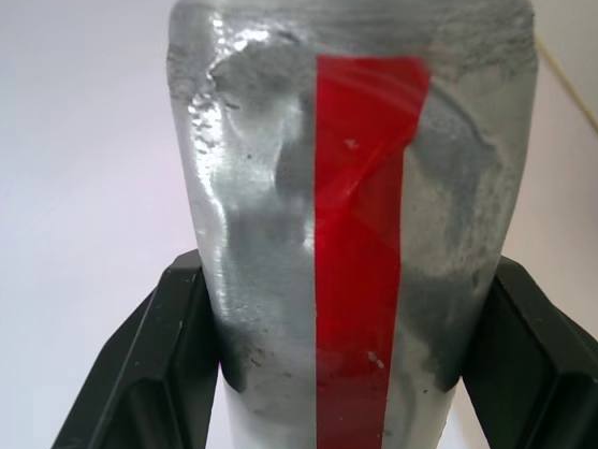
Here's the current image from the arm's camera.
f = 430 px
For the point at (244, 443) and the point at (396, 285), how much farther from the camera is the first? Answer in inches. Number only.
1.0

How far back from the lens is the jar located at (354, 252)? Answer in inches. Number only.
2.3

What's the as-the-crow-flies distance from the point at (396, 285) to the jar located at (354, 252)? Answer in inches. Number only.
0.3

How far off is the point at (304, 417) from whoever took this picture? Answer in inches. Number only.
2.8

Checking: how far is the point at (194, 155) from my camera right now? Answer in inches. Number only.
2.4

